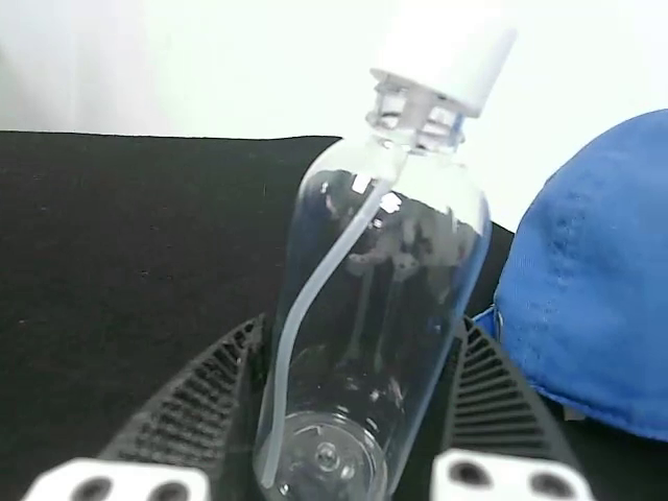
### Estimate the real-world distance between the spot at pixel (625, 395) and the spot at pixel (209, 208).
Approximately 210mm

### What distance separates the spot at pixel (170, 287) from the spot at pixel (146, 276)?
Approximately 13mm

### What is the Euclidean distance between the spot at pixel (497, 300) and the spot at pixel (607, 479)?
Approximately 71mm

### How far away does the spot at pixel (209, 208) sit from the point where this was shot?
Approximately 266mm

